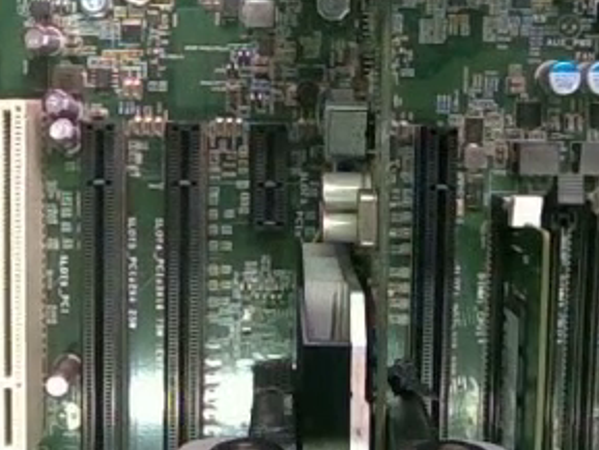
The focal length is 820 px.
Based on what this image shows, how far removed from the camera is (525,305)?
20.6 cm

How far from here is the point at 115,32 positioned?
197 millimetres

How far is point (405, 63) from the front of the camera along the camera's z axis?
200 mm

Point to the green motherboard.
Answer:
(177, 44)

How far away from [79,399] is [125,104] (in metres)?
0.074

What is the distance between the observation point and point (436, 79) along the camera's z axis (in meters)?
0.200

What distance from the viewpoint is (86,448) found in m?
0.210

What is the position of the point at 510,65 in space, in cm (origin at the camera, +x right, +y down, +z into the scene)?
(5.3, -4.0, 20.0)

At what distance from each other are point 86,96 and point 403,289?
0.303ft

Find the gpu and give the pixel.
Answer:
[332, 399]

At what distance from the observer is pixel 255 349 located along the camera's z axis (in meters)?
0.209

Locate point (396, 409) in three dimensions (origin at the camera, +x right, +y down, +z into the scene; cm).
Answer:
(1.6, 2.9, 13.5)

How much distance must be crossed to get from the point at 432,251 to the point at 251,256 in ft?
0.147

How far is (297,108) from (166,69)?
0.111ft

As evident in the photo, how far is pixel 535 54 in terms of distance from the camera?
20.0 cm

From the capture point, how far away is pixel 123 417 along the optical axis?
0.690 ft
